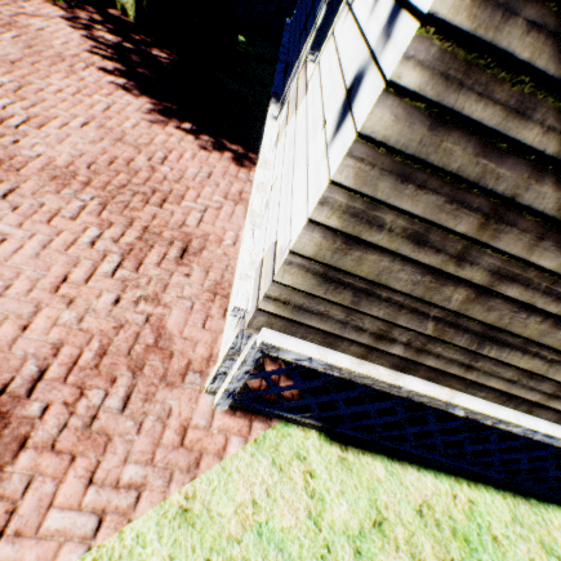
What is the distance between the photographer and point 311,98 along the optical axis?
3.22 meters

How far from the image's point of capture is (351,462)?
3.51 meters

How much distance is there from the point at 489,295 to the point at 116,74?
6818mm

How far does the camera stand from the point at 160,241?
436 centimetres

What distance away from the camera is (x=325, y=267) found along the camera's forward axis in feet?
7.50

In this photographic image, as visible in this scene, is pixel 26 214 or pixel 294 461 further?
pixel 26 214

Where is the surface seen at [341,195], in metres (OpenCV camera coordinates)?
(0.29, -0.41, 1.99)

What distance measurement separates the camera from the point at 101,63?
6.73 m

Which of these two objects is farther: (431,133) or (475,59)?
(431,133)

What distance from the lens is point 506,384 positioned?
9.53 feet

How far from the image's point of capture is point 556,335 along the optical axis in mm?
2562

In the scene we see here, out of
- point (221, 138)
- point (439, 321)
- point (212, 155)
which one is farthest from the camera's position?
point (221, 138)

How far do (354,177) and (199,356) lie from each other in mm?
2264

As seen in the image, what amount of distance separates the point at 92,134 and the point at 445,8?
4.91 m

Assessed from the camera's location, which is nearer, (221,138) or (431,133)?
(431,133)

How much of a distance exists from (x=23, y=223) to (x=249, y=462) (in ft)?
9.75

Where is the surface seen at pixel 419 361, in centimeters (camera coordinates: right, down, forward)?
(91, 53, 279)

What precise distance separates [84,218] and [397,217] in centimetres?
334

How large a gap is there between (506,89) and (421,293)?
3.61 ft

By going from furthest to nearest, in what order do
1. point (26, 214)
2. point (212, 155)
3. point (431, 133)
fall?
point (212, 155) → point (26, 214) → point (431, 133)

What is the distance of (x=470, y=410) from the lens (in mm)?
2942

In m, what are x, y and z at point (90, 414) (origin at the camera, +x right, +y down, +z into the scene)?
(-1.34, 0.94, 2.86)

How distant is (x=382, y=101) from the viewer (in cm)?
169
